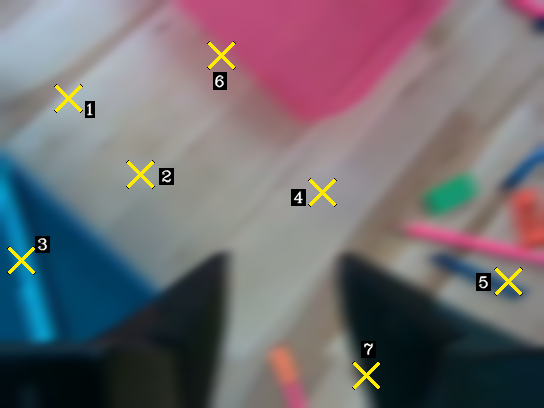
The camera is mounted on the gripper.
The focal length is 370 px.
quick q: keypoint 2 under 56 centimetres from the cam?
yes

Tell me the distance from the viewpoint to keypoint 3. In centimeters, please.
22.9

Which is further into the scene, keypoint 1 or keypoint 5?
keypoint 5

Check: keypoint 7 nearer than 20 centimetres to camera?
yes

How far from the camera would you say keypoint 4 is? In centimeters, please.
28.5

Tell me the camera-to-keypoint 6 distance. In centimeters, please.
27.8

